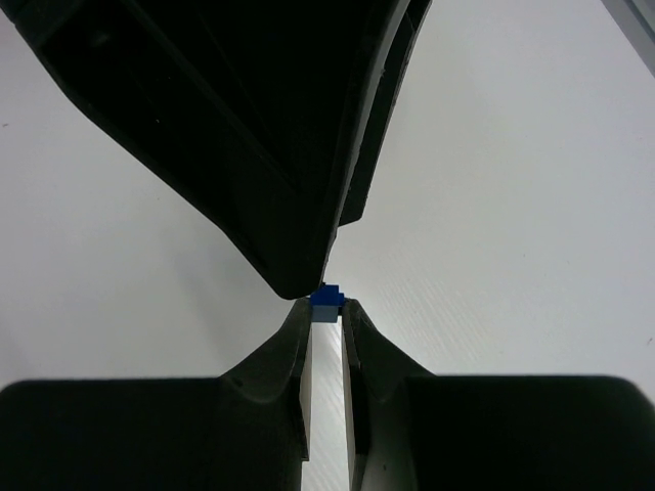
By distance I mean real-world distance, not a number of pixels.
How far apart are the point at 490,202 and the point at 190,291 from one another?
0.24m

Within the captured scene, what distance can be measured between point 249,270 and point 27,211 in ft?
0.55

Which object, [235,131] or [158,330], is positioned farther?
[158,330]

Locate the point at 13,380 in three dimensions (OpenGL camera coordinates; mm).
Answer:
(-223, -90, -276)

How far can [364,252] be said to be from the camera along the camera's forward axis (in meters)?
0.31

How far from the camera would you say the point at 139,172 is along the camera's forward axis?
0.987ft

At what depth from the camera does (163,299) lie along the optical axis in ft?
0.96

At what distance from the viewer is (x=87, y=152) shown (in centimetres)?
29.9

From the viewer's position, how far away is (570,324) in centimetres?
31.6

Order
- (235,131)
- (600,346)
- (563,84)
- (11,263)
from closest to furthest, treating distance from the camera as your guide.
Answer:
(235,131), (11,263), (600,346), (563,84)

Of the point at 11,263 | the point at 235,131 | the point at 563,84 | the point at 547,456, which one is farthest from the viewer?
the point at 563,84

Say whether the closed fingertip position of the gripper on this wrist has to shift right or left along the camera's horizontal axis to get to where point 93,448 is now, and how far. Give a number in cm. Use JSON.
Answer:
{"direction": "left", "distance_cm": 1.6}

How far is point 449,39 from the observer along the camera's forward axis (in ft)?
1.11

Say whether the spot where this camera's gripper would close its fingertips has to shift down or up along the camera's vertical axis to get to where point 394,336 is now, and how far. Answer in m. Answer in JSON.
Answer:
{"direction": "down", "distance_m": 0.043}

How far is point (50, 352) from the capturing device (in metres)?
0.28

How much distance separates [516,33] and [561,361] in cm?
27.7

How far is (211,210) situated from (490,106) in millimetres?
305

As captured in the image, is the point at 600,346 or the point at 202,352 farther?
the point at 600,346

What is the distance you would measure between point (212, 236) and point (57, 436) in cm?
27.8

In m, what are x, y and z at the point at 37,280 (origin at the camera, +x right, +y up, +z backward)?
(-0.213, -0.022, -0.285)

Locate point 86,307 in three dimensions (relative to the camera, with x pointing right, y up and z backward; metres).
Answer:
(-0.178, -0.041, -0.286)

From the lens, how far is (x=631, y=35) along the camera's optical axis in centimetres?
35.6

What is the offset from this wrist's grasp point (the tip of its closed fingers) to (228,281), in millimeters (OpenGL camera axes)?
(-76, -2, -148)

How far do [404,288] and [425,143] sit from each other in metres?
0.12

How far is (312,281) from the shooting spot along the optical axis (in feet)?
0.35

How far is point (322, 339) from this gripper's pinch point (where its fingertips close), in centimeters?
15.5

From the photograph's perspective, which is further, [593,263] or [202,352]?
[593,263]
